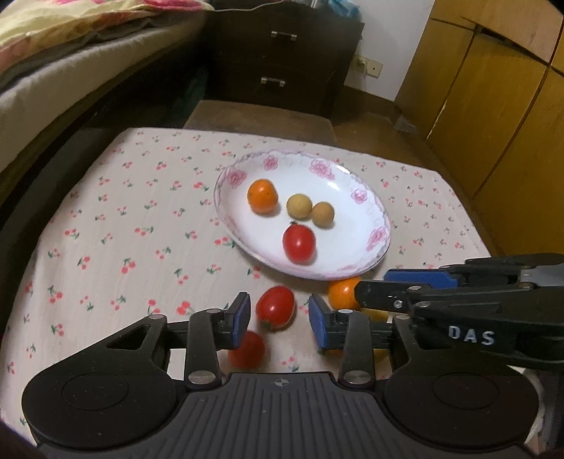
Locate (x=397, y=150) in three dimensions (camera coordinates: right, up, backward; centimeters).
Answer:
(55.6, 41.7, -112.5)

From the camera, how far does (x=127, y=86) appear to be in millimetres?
340

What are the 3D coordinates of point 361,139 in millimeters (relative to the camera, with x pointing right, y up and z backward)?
(361, 445, -1094)

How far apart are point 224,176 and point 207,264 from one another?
0.093 metres

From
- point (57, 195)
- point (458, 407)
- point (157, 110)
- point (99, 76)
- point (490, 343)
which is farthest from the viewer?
point (157, 110)

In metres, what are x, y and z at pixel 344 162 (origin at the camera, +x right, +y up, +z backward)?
(0.097, 0.117, -0.387)

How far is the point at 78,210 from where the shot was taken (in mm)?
224

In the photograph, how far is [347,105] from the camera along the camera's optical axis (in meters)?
1.327

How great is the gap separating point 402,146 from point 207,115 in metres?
1.069

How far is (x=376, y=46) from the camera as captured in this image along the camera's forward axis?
1060 mm

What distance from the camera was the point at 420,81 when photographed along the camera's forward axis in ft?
3.368

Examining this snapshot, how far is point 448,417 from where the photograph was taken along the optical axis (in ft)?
0.131

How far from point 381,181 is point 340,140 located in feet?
2.417

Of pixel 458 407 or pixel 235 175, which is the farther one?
pixel 235 175

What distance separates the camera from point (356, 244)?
0.893ft

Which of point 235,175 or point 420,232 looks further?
point 420,232

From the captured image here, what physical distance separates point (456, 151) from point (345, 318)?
1.075 metres

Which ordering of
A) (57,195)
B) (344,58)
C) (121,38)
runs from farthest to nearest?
(344,58) > (121,38) > (57,195)

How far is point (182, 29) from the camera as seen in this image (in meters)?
0.503

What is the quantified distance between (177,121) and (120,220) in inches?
23.13

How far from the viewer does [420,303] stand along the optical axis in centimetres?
10.6

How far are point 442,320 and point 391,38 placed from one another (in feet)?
4.937

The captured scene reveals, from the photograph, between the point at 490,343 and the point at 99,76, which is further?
the point at 99,76
